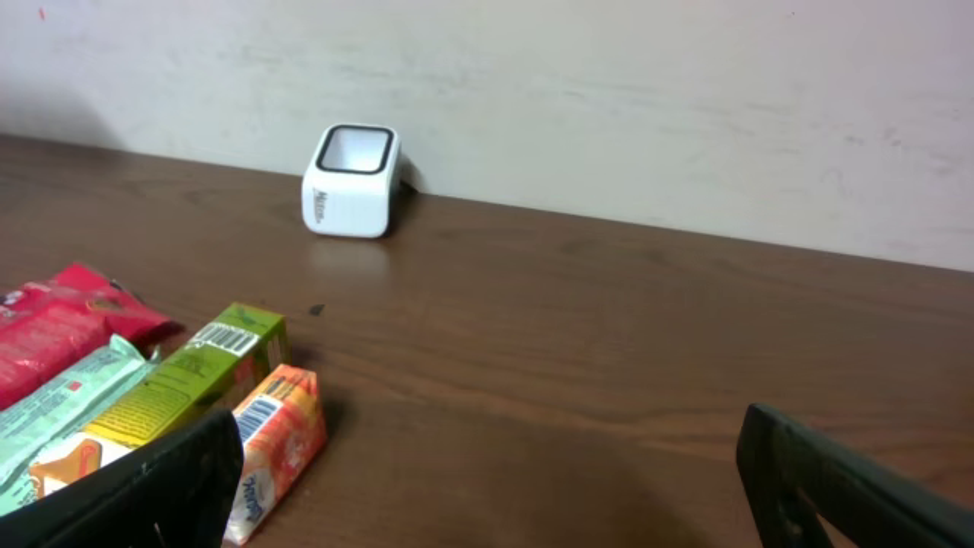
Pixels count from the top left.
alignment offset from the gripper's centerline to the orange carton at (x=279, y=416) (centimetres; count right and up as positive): (-10.0, -9.2)
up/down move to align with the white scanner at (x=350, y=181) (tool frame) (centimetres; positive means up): -5.0
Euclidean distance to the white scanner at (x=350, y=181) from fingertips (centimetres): 42.9
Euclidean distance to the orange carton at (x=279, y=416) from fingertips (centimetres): 17.9
